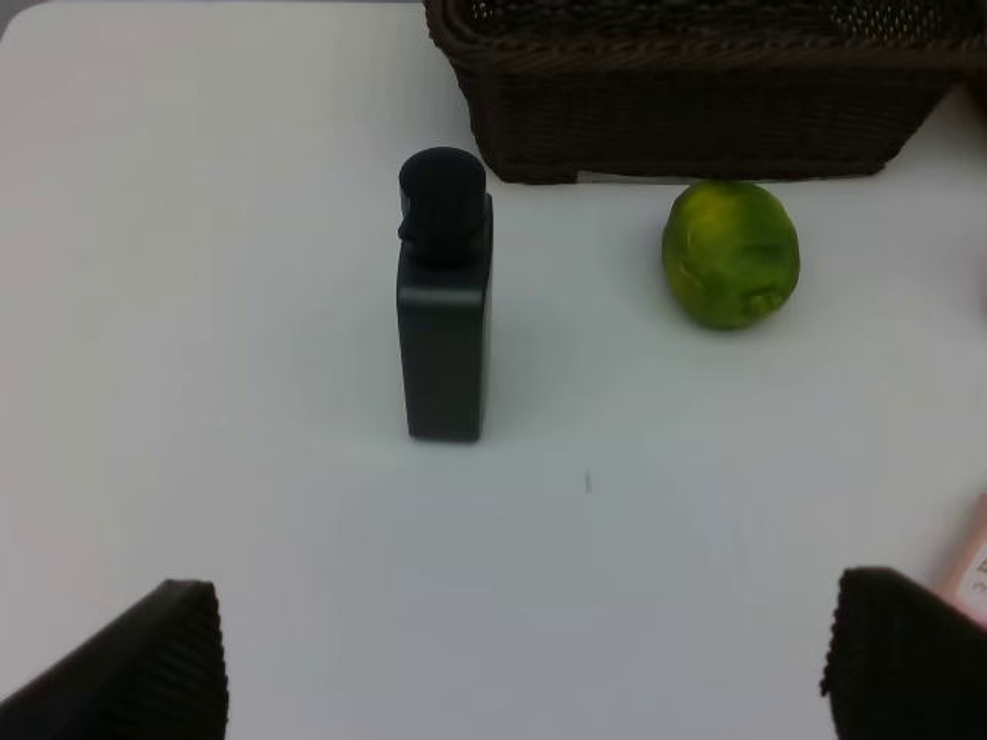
Would you say the bumpy green citrus at (731, 239) is wider than 10 cm? (Y/N) N.
The bumpy green citrus at (731, 239) is how far from the camera in centimetres? Approximately 45 cm.
If you measured straight from the dark basket at (653, 88) to the bumpy green citrus at (731, 239) with a ruler, what would you get in centimetres? They're about 9 cm apart.
